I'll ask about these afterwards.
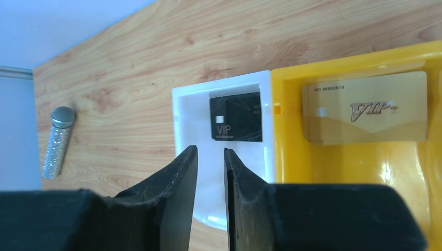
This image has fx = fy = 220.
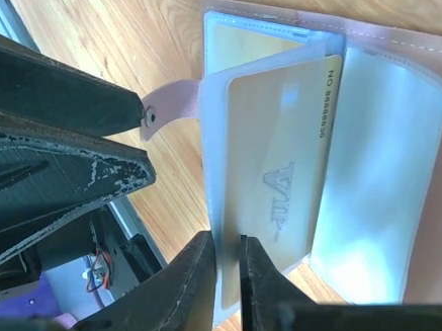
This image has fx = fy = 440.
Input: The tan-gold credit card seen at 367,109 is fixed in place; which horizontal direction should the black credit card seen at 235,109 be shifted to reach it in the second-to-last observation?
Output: right
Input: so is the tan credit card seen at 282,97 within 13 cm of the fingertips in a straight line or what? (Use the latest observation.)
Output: yep
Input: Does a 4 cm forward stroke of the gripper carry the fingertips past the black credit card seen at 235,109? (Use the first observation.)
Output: nope
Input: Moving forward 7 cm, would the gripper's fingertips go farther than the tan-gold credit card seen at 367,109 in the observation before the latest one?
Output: yep
